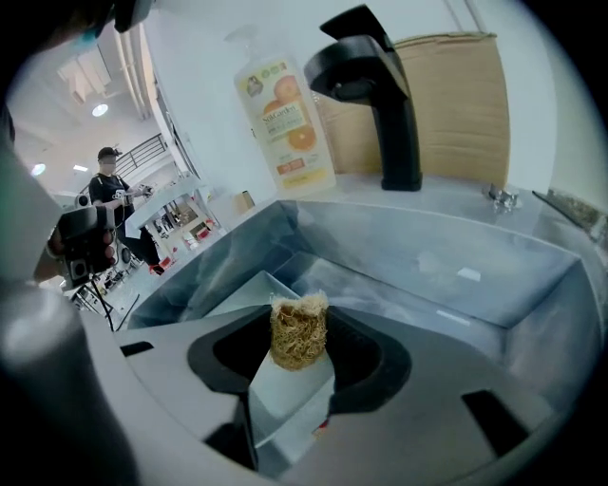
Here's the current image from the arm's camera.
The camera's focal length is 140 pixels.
(1) Which is further into the scene, the scrubber at (299, 333) or the surface at (407, 303)? Return JSON.
Solution: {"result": "surface at (407, 303)"}
(2) Is the distance from the camera to the surface at (332, 264) smaller than the distance from the camera to the surface at (187, 140)? Return JSON.
Solution: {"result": true}
(3) The surface at (348, 253) vs the surface at (321, 326): is the first one nearer the camera? Return JSON.
Solution: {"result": false}
(4) Find the depth of the surface at (421, 255). Answer in m. Return JSON.
Solution: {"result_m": 0.13}
(5) The scrubber at (299, 333) from the surface at (421, 255), distance? Answer in m. Return JSON.
Solution: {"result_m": 0.14}
(6) Looking at this photo, what's the depth of the surface at (360, 250)? Answer in m. Return JSON.
Solution: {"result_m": 0.19}
(7) Please estimate how far the surface at (332, 264) lies from the surface at (348, 253). Answer in m. Return JSON.
Solution: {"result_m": 0.06}
(8) Distance, the surface at (187, 140) to the surface at (407, 303)? Answer in m. Return JSON.
Solution: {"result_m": 2.13}
